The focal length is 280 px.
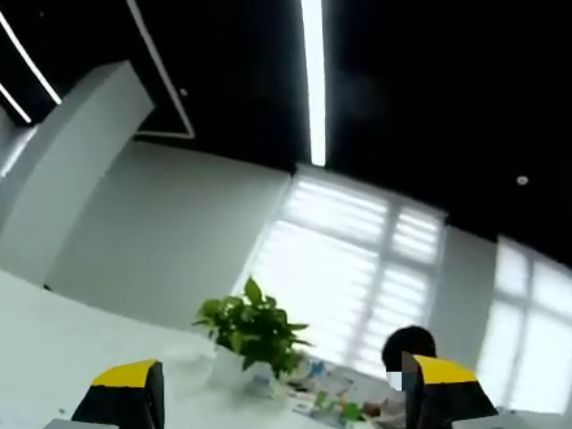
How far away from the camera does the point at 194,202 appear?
9.352 ft

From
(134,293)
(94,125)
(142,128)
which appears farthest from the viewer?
(142,128)

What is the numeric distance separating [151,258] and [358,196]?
221.9 cm

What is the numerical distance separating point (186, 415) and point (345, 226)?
238.4 centimetres

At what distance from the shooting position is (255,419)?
21.49 inches

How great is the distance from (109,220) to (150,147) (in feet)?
3.853

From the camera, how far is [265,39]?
1.953 m

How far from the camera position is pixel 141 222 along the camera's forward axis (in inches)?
108.70

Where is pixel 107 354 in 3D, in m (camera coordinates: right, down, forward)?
(-0.422, 0.319, 0.485)

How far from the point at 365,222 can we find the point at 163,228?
2086mm

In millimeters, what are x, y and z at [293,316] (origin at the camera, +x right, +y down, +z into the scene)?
(64, 872, 2251)

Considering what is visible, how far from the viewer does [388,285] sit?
2.327 metres

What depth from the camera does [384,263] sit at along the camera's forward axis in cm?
243.6

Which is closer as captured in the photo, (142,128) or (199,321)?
(199,321)

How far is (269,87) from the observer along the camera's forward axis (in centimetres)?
241.1

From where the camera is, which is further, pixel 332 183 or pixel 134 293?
pixel 332 183

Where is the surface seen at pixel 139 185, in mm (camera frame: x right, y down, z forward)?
(-1792, -390, 3047)

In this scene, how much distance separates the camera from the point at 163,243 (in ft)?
8.571

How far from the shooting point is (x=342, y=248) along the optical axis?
2.535 metres

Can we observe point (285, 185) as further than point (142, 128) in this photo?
No

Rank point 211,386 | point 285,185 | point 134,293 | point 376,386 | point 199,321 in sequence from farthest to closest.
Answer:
point 285,185 > point 134,293 > point 376,386 > point 199,321 > point 211,386

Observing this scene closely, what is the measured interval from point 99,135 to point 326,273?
257.0cm

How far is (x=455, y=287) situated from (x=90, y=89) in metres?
4.012
